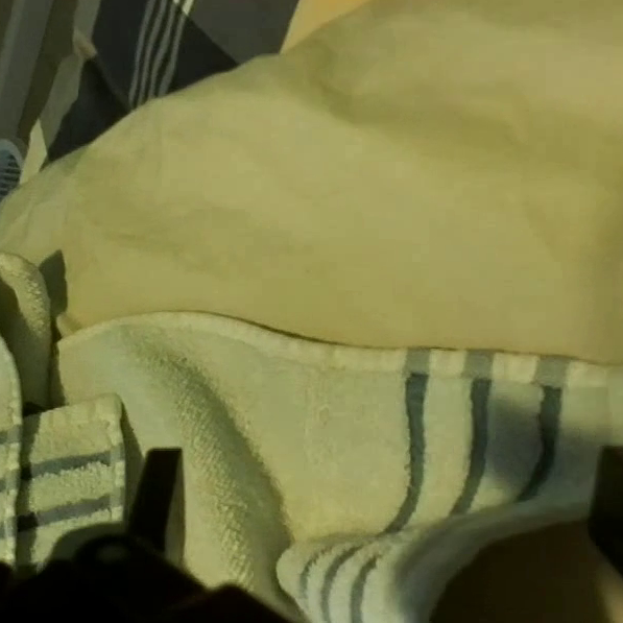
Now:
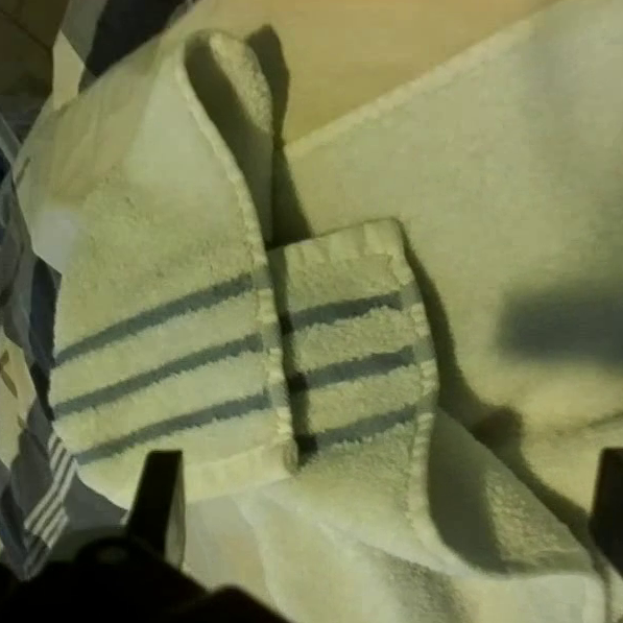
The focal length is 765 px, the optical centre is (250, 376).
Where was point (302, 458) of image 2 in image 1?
hidden
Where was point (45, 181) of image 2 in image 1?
out of view
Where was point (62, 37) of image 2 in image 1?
[37, 125]
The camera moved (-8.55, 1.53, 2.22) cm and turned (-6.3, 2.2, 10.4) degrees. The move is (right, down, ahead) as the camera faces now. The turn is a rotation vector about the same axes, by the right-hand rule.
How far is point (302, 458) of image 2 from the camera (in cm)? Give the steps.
Same point in image 1: hidden, so can't triangulate
Depth: about 29.1 cm
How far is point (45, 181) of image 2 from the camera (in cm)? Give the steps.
Same point in image 1: out of view, so can't triangulate
Depth: about 46.4 cm
